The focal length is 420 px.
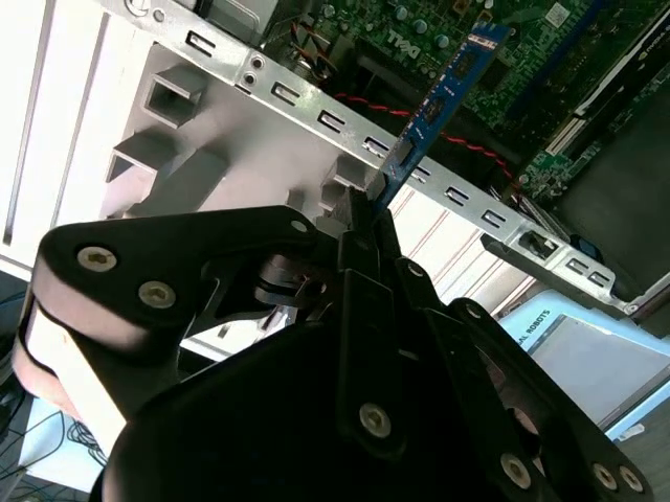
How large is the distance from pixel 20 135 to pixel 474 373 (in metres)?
0.429

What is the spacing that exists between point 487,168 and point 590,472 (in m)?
0.145

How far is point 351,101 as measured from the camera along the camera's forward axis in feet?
0.602

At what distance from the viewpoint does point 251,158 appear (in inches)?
14.06

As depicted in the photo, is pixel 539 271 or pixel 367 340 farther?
pixel 539 271

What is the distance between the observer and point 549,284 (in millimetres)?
256

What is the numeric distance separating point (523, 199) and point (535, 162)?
33mm

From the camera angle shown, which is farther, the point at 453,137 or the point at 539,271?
the point at 539,271

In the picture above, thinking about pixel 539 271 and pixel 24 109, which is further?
pixel 24 109

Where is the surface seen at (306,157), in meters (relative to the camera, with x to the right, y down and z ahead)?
(-0.024, -0.077, 0.355)

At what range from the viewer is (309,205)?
1.237ft

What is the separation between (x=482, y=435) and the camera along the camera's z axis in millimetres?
73

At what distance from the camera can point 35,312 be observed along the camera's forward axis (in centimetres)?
7.7

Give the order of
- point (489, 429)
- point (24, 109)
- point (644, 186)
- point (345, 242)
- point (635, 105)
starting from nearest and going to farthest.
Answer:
point (489, 429) → point (345, 242) → point (644, 186) → point (635, 105) → point (24, 109)

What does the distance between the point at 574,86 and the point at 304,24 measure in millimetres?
173

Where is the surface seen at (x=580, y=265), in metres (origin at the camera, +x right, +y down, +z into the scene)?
(0.123, 0.009, 0.206)

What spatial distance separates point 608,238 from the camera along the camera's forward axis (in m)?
0.292

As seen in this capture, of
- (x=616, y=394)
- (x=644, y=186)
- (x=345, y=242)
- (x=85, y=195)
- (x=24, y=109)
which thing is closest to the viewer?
(x=345, y=242)

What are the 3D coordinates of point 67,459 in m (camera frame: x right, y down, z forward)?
(-1.116, 0.890, 1.718)

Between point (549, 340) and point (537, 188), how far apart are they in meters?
0.167

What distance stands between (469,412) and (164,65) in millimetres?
340

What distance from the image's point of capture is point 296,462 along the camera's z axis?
62mm

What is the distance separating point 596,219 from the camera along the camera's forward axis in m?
0.309
